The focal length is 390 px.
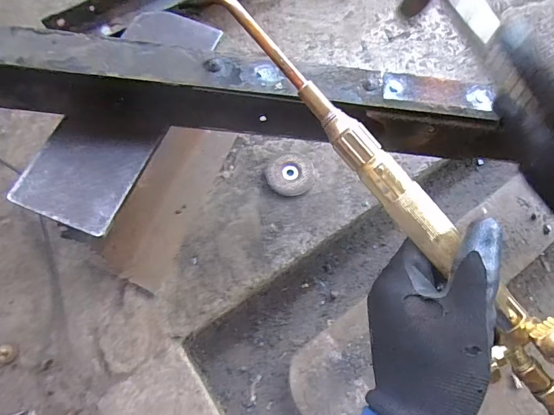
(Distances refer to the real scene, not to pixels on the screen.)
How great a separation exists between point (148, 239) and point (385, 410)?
1.768 ft

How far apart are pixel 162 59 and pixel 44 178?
0.202 metres

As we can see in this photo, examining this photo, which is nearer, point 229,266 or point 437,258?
point 437,258

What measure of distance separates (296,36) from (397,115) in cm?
53.4

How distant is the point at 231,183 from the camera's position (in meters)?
0.758

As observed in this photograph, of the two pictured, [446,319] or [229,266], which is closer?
[446,319]

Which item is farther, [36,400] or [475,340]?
[36,400]

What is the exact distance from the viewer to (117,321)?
2.218 ft

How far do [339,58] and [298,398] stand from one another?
2.208ft

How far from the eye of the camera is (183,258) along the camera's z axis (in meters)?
0.705

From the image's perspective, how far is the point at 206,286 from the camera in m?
0.691

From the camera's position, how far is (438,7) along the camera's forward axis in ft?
2.952

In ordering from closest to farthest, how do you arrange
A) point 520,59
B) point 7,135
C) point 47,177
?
1. point 520,59
2. point 47,177
3. point 7,135

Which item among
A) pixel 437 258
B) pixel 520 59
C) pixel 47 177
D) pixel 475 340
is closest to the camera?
pixel 475 340

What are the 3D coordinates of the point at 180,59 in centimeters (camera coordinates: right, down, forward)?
(-10.3, -15.8, 42.9)

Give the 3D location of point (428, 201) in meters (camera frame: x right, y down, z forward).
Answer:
(0.104, -0.004, 0.262)

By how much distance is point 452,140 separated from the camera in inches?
17.69

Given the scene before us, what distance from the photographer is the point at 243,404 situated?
28.51 inches

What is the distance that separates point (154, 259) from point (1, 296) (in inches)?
10.94

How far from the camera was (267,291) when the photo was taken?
78.0 centimetres

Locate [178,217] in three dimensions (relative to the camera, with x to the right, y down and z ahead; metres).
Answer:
(-0.175, 0.018, 0.718)

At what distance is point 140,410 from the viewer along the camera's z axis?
0.628 meters

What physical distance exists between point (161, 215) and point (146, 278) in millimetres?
112
